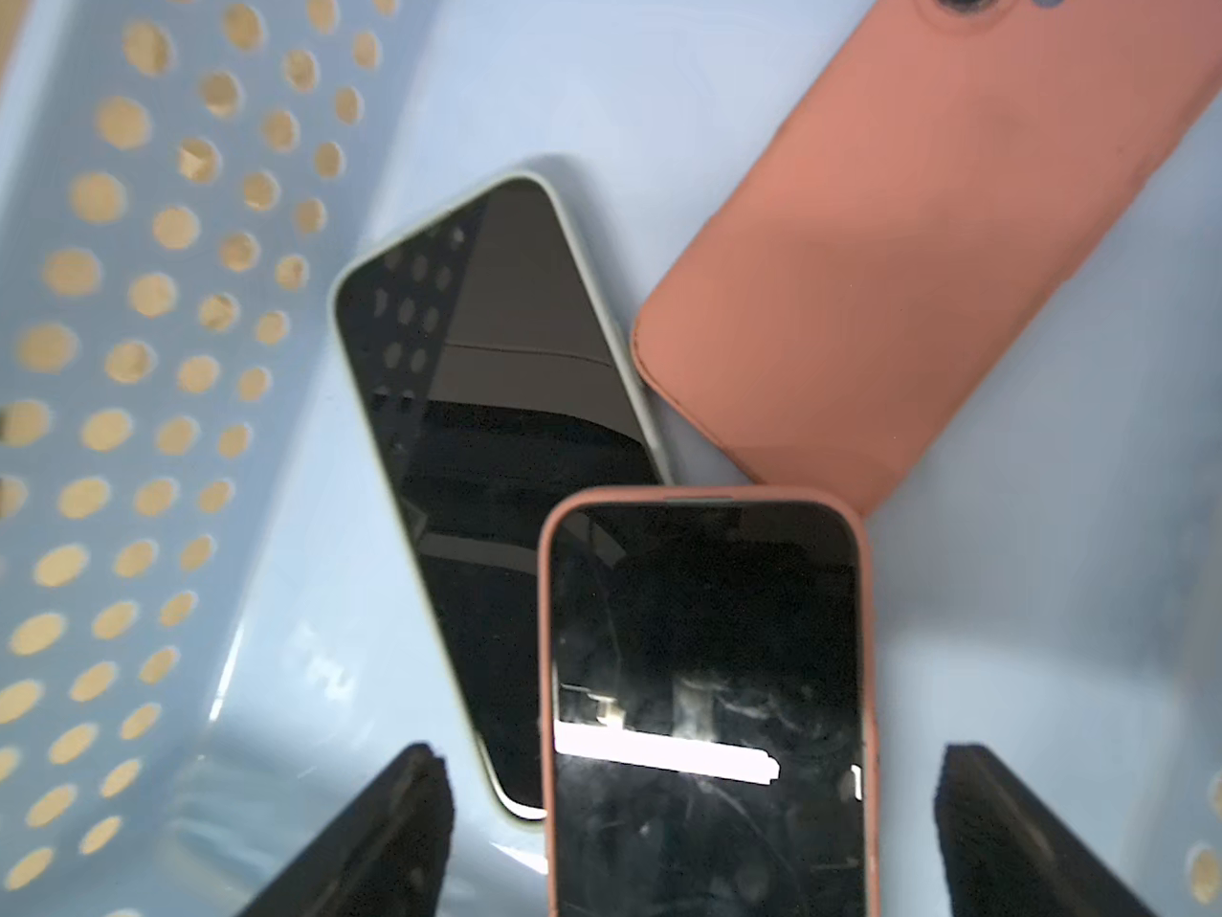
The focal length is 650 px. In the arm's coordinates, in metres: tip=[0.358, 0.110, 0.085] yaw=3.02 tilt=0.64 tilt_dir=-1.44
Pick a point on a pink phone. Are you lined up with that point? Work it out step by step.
Pink phone: pixel (938, 219)
Going straight down, the gripper lands at: (738, 698)
Error right in the image ≈ 0.048 m
Error up in the image ≈ 0.104 m
Image right, in the arm's axes = (cos(yaw), sin(yaw)) = (cos(3.02), sin(3.02)) = (-0.993, 0.121)
Image up, in the arm's axes = (-sin(yaw), cos(yaw)) = (-0.121, -0.993)
Move = error right · image right + error up · image up = 0.048 · (-0.993, 0.121) + 0.104 · (-0.121, -0.993) = (-0.060, -0.097) m
Goal = tip + move = (0.358, 0.110) + (-0.060, -0.097) = (0.298, 0.013) m
Distance to move = √((-0.060)² + (-0.097)²) = 0.114 m
Lined up (within 0.02 m)? 0.114 ≥ 0.02, so no
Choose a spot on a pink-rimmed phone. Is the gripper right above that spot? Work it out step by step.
Pink-rimmed phone: pixel (704, 726)
Going straight down, the gripper lands at: (738, 698)
Error right in the image ≈ -0.008 m
Error up in the image ≈ -0.006 m
Image right, in the arm's axes = (cos(yaw), sin(yaw)) = (cos(3.02), sin(3.02)) = (-0.993, 0.121)
Image up, in the arm's axes = (-sin(yaw), cos(yaw)) = (-0.121, -0.993)
Move = error right · image right + error up · image up = -0.008 · (-0.993, 0.121) + (-0.006) · (-0.121, -0.993) = (0.009, 0.005) m
Goal = tip + move = (0.358, 0.110) + (0.009, 0.005) = (0.367, 0.115) m
Distance to move = √(0.009² + 0.005²) = 0.010 m
Lined up (within 0.02 m)? 0.010 < 0.02, so yes
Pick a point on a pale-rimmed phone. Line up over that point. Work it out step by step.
Pale-rimmed phone: pixel (481, 428)
Going straight down, the gripper lands at: (738, 698)
Error right in the image ≈ -0.069 m
Error up in the image ≈ 0.060 m
Image right, in the arm's axes = (cos(yaw), sin(yaw)) = (cos(3.02), sin(3.02)) = (-0.993, 0.121)
Image up, in the arm's axes = (-sin(yaw), cos(yaw)) = (-0.121, -0.993)
Move = error right · image right + error up · image up = -0.069 · (-0.993, 0.121) + 0.060 · (-0.121, -0.993) = (0.061, -0.068) m
Goal = tip + move = (0.358, 0.110) + (0.061, -0.068) = (0.419, 0.042) m
Distance to move = √(0.061² + (-0.068)²) = 0.091 m
Lined up before moving (within 0.02 m)? 0.091 ≥ 0.02, so no
